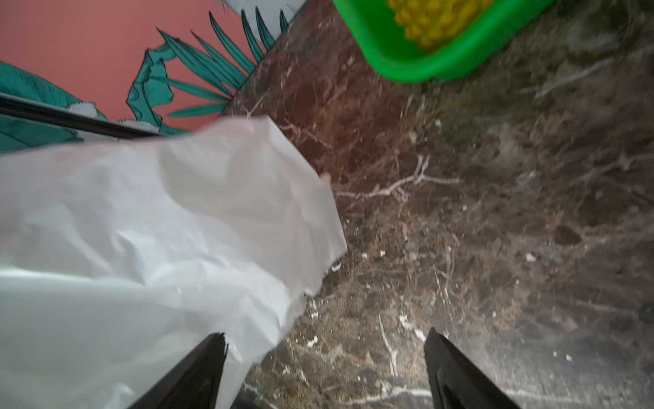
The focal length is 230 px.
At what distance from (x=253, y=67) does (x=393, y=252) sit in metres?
0.554

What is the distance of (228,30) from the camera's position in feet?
1.614

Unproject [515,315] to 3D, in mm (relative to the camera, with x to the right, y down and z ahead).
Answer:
(183, 93, 218)

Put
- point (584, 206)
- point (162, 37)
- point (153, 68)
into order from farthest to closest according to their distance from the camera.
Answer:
1. point (153, 68)
2. point (162, 37)
3. point (584, 206)

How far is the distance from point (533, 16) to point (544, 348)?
277 mm

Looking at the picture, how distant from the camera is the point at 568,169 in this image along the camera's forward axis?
196mm

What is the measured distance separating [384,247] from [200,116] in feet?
2.249

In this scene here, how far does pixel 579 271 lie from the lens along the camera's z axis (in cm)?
19.1

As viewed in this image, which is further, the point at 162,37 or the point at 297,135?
the point at 162,37

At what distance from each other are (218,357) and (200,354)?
10mm

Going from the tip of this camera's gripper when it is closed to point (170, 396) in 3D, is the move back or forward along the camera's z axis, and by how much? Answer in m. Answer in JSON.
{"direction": "back", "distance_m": 0.032}

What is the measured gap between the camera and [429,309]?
10.61 inches

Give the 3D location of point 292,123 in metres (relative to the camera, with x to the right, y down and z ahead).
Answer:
(-0.062, -0.160, 0.453)

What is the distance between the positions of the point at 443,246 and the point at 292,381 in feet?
1.210

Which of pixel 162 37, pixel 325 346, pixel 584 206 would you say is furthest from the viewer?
pixel 162 37

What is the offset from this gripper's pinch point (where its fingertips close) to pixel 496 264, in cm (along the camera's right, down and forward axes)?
(17.3, 0.0, 13.3)

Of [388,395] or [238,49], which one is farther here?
[238,49]

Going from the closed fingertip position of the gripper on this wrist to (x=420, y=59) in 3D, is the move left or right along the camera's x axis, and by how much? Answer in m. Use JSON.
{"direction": "right", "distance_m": 0.079}

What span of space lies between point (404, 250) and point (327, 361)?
223 mm

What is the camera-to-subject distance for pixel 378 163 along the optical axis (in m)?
0.321

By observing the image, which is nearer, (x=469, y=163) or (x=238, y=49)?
(x=469, y=163)

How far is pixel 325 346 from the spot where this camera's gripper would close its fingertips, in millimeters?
325

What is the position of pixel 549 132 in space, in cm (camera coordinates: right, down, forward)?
(20.3, -6.5, 20.5)

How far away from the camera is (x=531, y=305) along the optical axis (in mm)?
210

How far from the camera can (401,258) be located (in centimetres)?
29.5

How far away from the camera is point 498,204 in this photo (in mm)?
229

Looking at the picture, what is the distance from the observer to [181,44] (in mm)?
500
